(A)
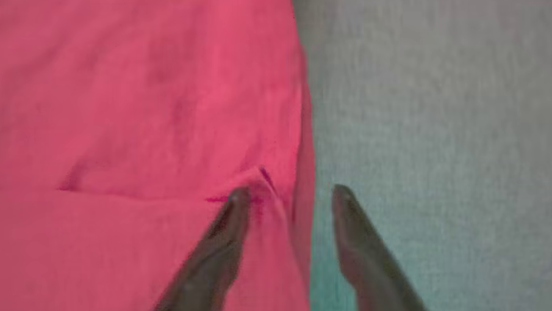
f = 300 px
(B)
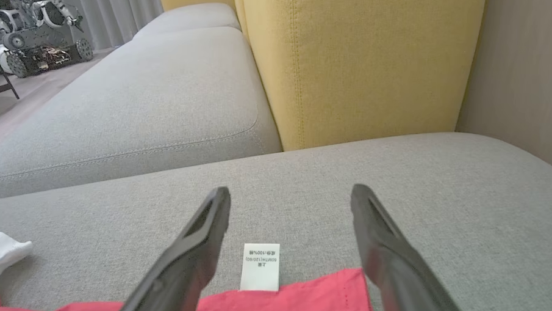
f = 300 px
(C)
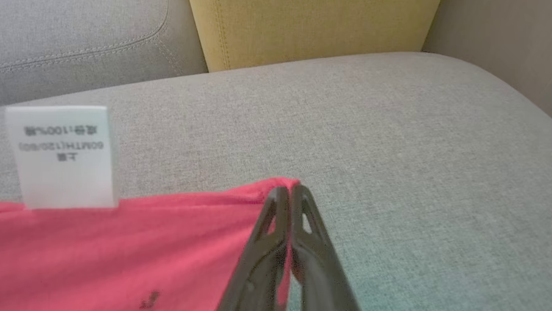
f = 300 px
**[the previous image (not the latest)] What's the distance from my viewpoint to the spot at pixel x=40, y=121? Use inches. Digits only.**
24.0

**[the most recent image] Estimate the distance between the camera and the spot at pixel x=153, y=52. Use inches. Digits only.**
15.6

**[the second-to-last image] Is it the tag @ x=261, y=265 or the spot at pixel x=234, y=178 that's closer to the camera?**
tag @ x=261, y=265

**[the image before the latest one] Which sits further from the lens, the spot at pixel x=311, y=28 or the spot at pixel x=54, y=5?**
spot at pixel x=54, y=5

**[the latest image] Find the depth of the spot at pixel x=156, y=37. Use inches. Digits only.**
15.7

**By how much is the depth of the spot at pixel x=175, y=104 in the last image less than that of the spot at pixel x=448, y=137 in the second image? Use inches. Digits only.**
6.3

